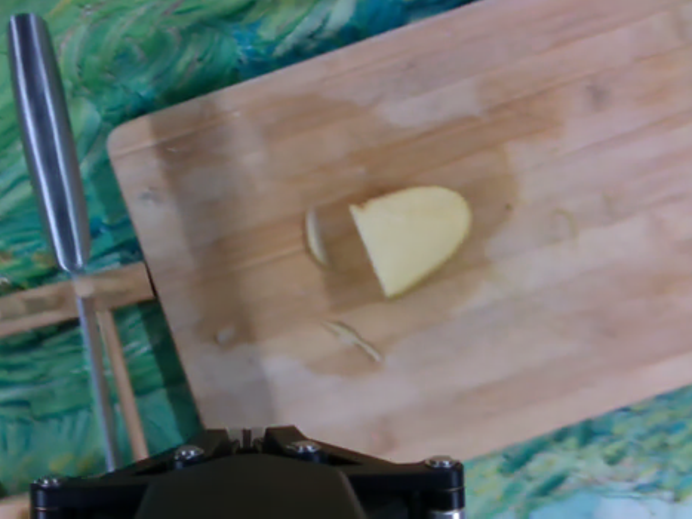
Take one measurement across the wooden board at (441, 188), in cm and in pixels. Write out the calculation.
Actual size ≈ 23.5 cm
Edge pixels: (388, 32), (527, 438)
Apparent size = √((527 - 388)² + (438 - 32)²) = 429 px
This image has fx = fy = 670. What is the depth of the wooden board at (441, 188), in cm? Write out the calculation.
Depth = focal length · actual size / apparent size = 670 · 23.5 / 429 = 36.7 cm
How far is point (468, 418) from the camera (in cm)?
36.9
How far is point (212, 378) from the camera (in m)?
0.370
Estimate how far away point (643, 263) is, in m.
0.367
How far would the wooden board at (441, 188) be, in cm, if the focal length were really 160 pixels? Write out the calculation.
Depth = focal length · actual size / apparent size = 160 · 23.5 / 429 = 8.8 cm
